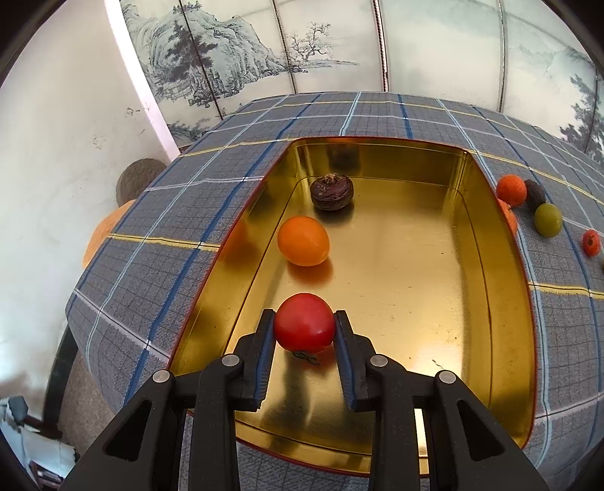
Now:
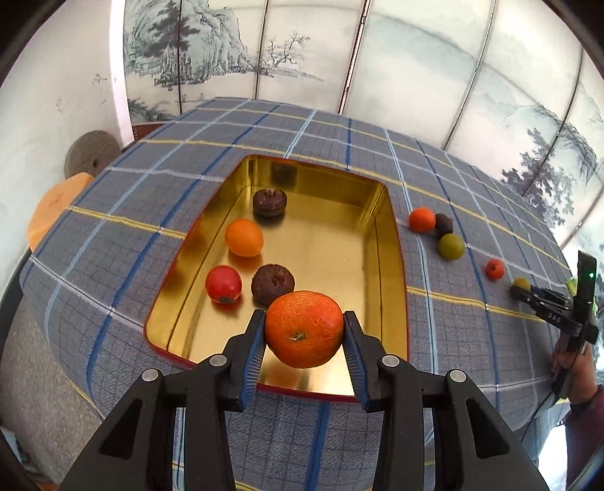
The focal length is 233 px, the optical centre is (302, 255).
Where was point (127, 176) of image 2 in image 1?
[165, 194]
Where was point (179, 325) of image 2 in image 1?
hidden
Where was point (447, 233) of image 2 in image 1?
[541, 203]
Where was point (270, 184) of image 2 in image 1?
[330, 171]
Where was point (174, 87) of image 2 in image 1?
[211, 103]
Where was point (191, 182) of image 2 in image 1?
[233, 187]
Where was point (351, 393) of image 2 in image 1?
hidden
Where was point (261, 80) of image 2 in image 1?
[296, 77]
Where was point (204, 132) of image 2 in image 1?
[244, 134]
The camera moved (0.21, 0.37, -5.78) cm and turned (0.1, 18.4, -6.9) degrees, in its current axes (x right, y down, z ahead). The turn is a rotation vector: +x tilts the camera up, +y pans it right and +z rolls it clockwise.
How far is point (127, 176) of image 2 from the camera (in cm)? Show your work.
In image 1: (165, 194)
Lens distortion: too large to triangulate
Estimated depth: about 28.3 cm
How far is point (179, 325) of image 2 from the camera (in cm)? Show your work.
In image 1: hidden, so can't triangulate
Estimated depth: about 16.6 cm
